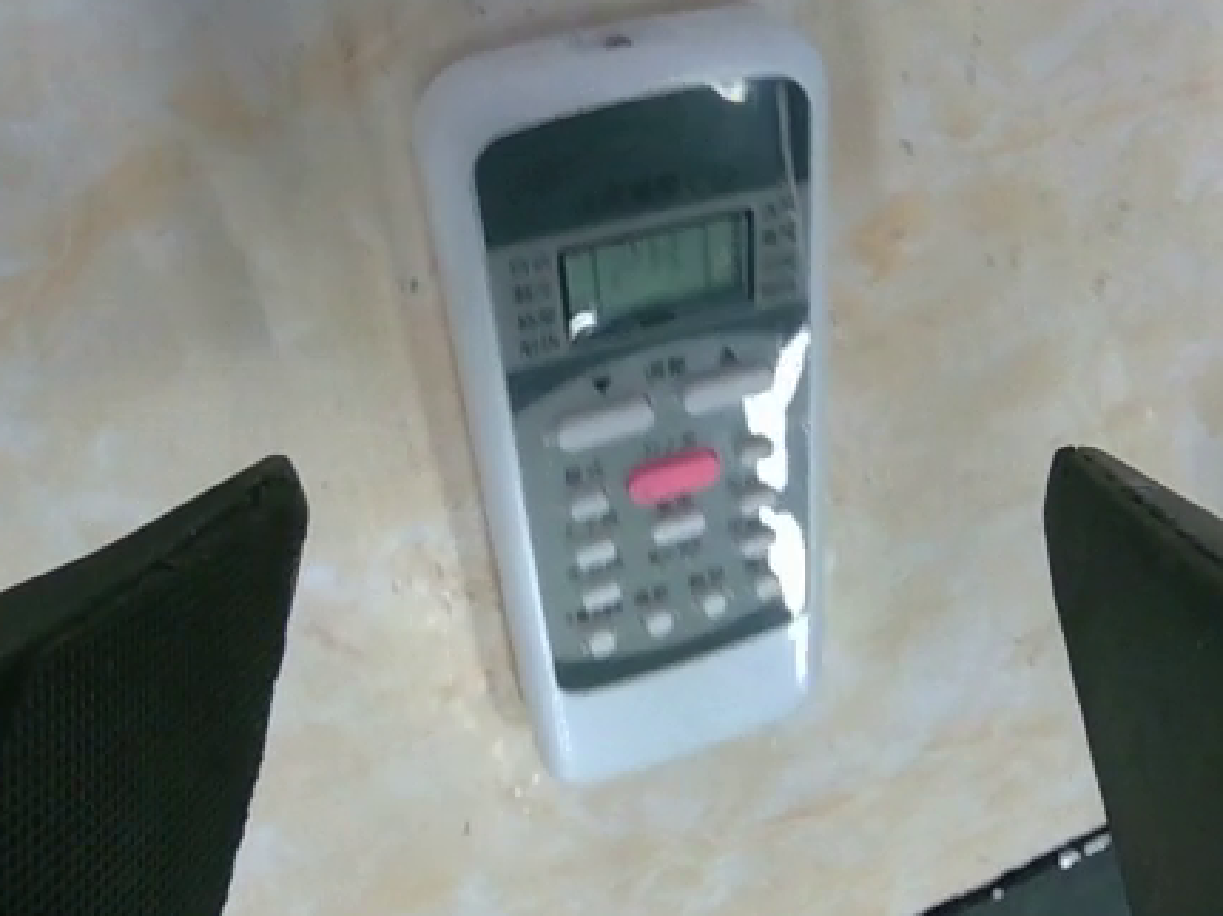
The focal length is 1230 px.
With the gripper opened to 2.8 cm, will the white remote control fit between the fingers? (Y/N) N
